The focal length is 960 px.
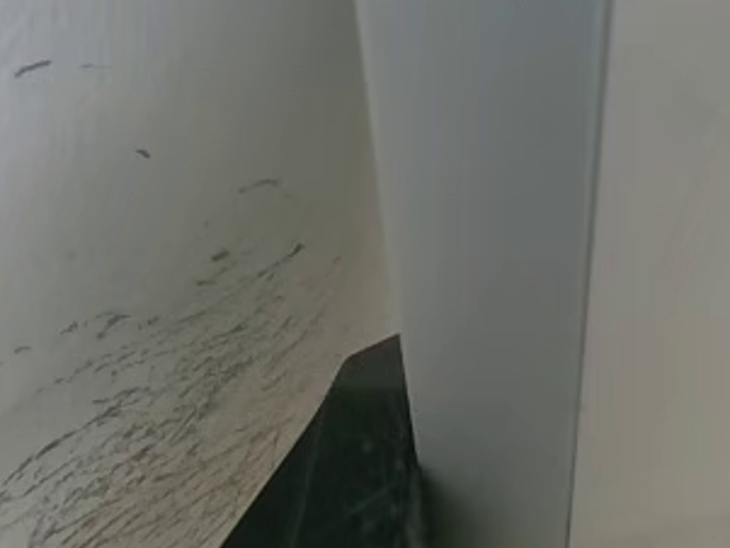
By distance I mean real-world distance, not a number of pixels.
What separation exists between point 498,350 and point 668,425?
12 millimetres

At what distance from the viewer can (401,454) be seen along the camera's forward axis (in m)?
0.07

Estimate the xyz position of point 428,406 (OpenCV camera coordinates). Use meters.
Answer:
(0.004, 0.009, 0.064)

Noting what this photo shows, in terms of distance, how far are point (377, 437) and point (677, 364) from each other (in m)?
0.02

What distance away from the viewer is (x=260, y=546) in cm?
6.5

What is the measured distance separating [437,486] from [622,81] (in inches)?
1.33

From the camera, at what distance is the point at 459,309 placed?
5.7 cm

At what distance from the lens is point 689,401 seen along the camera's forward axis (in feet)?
0.19

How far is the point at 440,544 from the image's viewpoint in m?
0.07

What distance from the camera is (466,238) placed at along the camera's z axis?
0.06 metres

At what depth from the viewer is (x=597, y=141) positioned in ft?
0.16

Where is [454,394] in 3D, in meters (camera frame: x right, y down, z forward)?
(0.006, 0.008, 0.061)

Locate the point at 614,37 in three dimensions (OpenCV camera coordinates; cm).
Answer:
(1.2, -1.2, 4.6)

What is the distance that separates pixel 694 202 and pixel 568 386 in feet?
0.05

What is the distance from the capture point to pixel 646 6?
46 millimetres

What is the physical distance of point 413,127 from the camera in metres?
0.05
